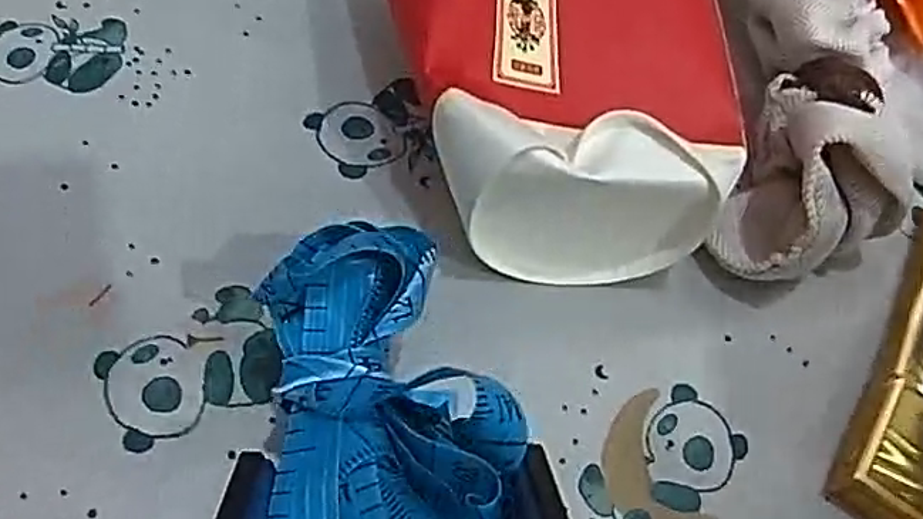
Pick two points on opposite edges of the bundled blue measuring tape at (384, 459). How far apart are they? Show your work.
Actual size: about 3.4 cm
Edge pixels: (275, 458), (527, 449)
Size in the image = sqrt((527 - 275)^2 + (458 - 449)^2) = 252 px
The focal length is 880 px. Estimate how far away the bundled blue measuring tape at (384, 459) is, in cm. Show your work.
Depth = focal length * actual size / size in the image = 880 * 3.4 / 252 = 11.9 cm
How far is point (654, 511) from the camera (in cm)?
15.1
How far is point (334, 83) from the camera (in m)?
0.196
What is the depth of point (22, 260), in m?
0.161
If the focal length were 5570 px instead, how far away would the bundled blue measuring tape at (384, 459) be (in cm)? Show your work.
Depth = focal length * actual size / size in the image = 5570 * 3.4 / 252 = 75.2 cm
